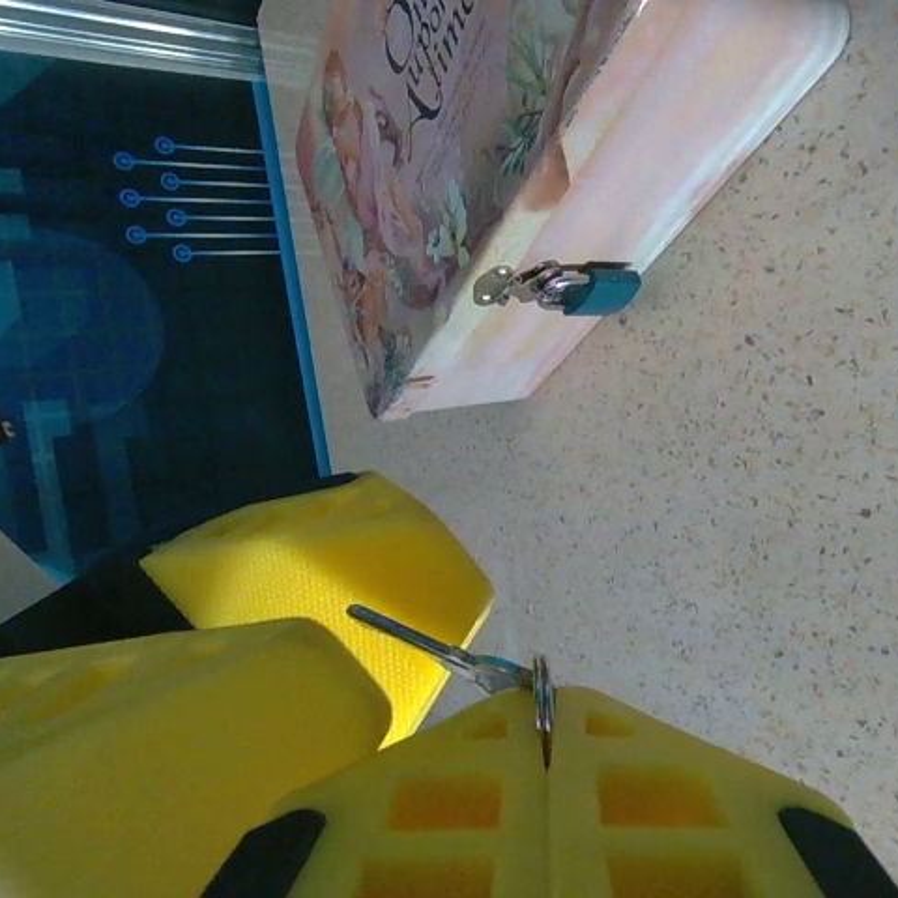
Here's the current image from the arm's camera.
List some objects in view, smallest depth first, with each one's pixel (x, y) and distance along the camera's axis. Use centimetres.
- decorative book-shaped box: [442, 144], 27.0 cm
- teal padlock: [608, 289], 29.0 cm

